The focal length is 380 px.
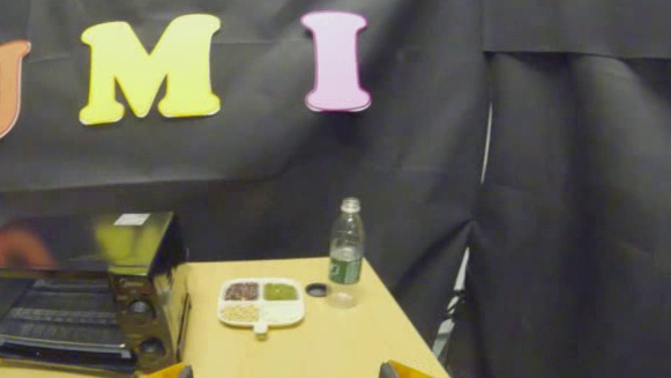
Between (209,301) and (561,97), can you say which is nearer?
(209,301)

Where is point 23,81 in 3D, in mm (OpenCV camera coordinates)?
(-769, -350, 647)

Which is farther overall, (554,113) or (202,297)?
(554,113)

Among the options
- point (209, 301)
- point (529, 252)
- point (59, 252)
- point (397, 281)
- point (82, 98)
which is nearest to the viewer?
point (59, 252)

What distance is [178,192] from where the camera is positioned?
844mm

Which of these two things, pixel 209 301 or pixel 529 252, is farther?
pixel 529 252

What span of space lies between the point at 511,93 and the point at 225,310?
0.932 metres

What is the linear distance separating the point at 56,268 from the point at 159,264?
14.6 cm

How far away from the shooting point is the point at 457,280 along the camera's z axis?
1123mm

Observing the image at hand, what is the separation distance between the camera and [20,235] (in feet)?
1.439

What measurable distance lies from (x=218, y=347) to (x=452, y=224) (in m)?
0.763

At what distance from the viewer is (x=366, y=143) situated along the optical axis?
953 millimetres

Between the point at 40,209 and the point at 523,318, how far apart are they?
131.6 centimetres

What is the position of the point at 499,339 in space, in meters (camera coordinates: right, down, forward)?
(0.484, 0.460, 0.891)

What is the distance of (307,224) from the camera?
95.4 cm

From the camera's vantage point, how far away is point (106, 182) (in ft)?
2.580

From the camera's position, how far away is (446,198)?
103.4cm

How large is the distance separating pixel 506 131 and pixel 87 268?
1.008 meters

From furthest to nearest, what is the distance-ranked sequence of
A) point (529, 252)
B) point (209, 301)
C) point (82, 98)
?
point (529, 252)
point (82, 98)
point (209, 301)

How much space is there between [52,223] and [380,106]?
0.811 meters

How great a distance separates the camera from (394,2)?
2.880 feet

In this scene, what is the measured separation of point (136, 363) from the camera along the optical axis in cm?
42.1

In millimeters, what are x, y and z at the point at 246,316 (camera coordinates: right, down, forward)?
(-151, 248, 587)
